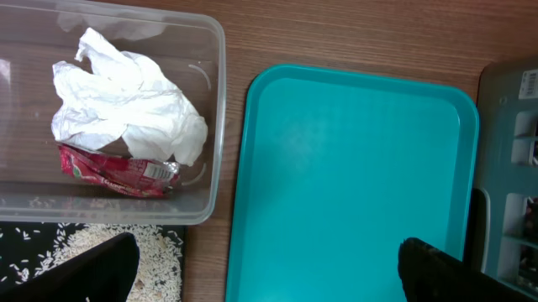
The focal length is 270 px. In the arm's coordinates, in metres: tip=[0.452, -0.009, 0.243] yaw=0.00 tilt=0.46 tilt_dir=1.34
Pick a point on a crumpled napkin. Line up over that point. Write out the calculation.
Crumpled napkin: pixel (125, 101)
Where the gripper would land: (246, 177)
Error right in the picture ~ -0.133 m
Error up in the picture ~ 0.086 m
Picture right, in the arm's axes = (cos(yaw), sin(yaw)) = (cos(0.00), sin(0.00)) = (1.000, 0.000)
Picture up, in the arm's axes = (-sin(yaw), cos(yaw)) = (0.000, 1.000)
Move = error right * picture right + error up * picture up = -0.133 * (1.000, 0.000) + 0.086 * (0.000, 1.000) = (-0.133, 0.086) m
Target = tip + move = (0.452, -0.009) + (-0.133, 0.086) = (0.319, 0.077) m
Distance to move = sqrt((-0.133)**2 + 0.086**2) = 0.158 m
Already lined up (within 0.02 m)? 0.158 >= 0.02, so no
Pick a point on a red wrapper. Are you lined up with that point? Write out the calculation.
Red wrapper: pixel (118, 172)
Where the gripper would land: (246, 177)
Error right in the picture ~ -0.143 m
Error up in the picture ~ 0.008 m
Picture right, in the arm's axes = (cos(yaw), sin(yaw)) = (cos(0.00), sin(0.00)) = (1.000, 0.000)
Picture up, in the arm's axes = (-sin(yaw), cos(yaw)) = (0.000, 1.000)
Move = error right * picture right + error up * picture up = -0.143 * (1.000, 0.000) + 0.008 * (0.000, 1.000) = (-0.143, 0.008) m
Target = tip + move = (0.452, -0.009) + (-0.143, 0.008) = (0.309, -0.001) m
Distance to move = sqrt((-0.143)**2 + 0.008**2) = 0.143 m
Lined up (within 0.02 m)? 0.143 >= 0.02, so no
